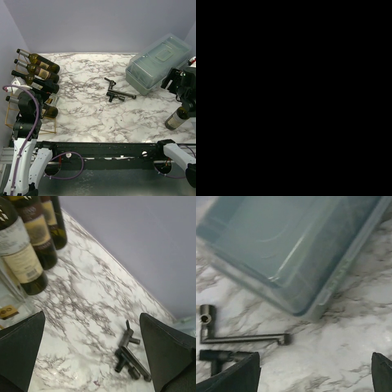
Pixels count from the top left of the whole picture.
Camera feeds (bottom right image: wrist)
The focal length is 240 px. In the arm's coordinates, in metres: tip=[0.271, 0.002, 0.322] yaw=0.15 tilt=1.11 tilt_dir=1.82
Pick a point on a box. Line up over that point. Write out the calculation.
Box: at (291, 234)
Going straight down, the gripper lands at: (355, 375)
Error right in the image ≈ -0.051 m
Error up in the image ≈ 0.154 m
Image right, in the arm's axes = (cos(yaw), sin(yaw)) = (cos(0.15), sin(0.15)) = (0.989, 0.149)
Image up, in the arm's axes = (-sin(yaw), cos(yaw)) = (-0.149, 0.989)
Move = error right × image right + error up × image up = -0.051 × (0.989, 0.149) + 0.154 × (-0.149, 0.989) = (-0.073, 0.145) m
New position = tip + move = (0.271, 0.002) + (-0.073, 0.145) = (0.198, 0.147) m
Length of the move = √((-0.073)² + 0.145²) = 0.162 m
Lined up before moving (within 0.02 m)? 0.162 ≥ 0.02, so no
